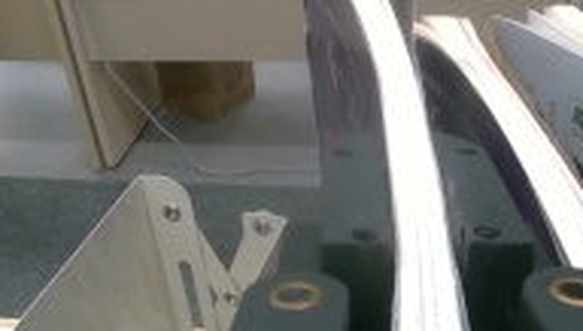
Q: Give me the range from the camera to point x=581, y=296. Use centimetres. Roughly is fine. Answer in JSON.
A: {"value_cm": 7}
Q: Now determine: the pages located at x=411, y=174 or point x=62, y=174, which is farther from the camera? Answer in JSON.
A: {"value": "point x=62, y=174"}
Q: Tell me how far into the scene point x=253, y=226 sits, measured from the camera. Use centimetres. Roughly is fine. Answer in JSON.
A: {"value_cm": 32}
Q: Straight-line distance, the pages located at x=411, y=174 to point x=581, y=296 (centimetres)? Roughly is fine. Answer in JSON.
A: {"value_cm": 3}
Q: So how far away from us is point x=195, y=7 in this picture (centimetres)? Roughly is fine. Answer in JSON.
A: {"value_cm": 155}
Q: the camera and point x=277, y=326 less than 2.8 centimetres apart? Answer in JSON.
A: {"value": false}
